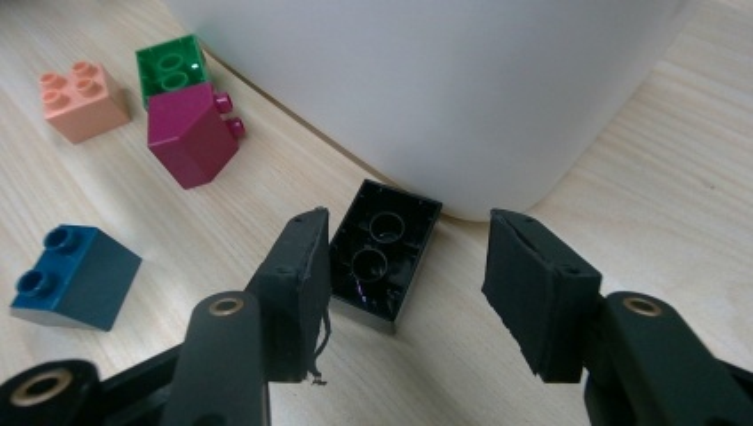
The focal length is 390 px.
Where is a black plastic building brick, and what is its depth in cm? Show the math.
Position in the image: (377, 245)
Opposite edges: (350, 316), (400, 190)
Size in the image = √((400 − 350)² + (316 − 190)²) = 136 px
Actual size ≈ 5.0 cm
Depth = focal length × actual size / size in the image = 390 × 5.0 / 136 = 14.3 cm
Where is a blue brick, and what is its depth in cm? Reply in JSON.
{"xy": [73, 288], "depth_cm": 13.3}
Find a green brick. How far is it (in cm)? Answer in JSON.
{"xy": [171, 61], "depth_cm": 20.3}
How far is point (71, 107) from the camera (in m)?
0.190
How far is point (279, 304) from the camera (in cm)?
7.2
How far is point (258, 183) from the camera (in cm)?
18.3
